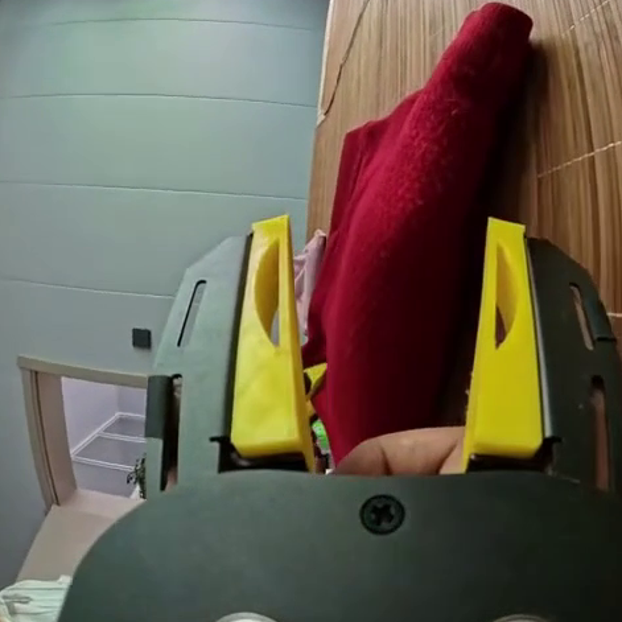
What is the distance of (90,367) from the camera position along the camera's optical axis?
6.407 feet

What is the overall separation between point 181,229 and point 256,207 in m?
0.437

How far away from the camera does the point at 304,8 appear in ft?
6.242

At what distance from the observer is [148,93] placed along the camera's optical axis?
5.969 ft

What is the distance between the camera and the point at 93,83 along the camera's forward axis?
5.734 ft

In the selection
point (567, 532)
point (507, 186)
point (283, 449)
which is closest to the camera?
point (567, 532)

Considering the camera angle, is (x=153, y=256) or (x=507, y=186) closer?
(x=507, y=186)

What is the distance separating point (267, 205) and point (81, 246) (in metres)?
1.086

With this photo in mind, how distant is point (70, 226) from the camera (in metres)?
1.830

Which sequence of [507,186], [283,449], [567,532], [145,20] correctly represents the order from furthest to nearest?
[145,20] > [507,186] > [283,449] > [567,532]

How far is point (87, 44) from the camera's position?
5.583 feet

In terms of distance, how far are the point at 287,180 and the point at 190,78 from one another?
2.821ft

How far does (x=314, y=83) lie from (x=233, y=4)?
79.8 centimetres

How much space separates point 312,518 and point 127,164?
2232 millimetres

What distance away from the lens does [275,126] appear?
1.987m

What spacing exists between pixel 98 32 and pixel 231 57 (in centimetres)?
92.1

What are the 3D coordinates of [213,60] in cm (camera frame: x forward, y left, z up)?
(186.4, 66.3, 144.7)

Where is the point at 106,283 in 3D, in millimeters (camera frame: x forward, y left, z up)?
(1913, 1135, 106)

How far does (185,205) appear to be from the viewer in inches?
76.78

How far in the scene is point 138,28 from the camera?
1.744m

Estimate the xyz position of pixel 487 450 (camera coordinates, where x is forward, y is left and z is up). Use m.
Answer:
(0.063, -0.032, -0.028)

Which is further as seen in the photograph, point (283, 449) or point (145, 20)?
point (145, 20)

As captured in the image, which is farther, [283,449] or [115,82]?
[115,82]
